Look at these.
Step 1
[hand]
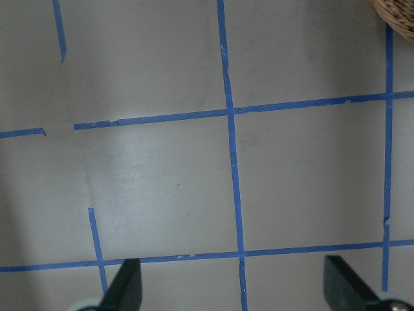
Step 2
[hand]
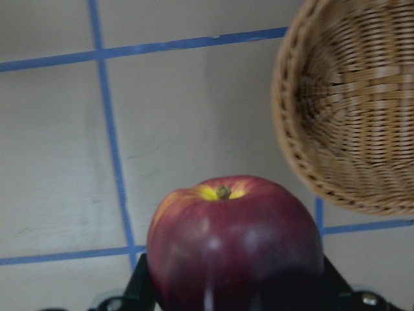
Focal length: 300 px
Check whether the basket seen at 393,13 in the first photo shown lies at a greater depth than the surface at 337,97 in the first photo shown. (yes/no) no
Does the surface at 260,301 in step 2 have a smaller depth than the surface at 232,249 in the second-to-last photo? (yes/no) yes
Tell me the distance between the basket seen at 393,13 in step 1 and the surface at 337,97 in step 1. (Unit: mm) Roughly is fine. 128
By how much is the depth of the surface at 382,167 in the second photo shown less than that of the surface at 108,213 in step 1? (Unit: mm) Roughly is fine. 163
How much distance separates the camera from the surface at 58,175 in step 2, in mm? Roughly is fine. 358
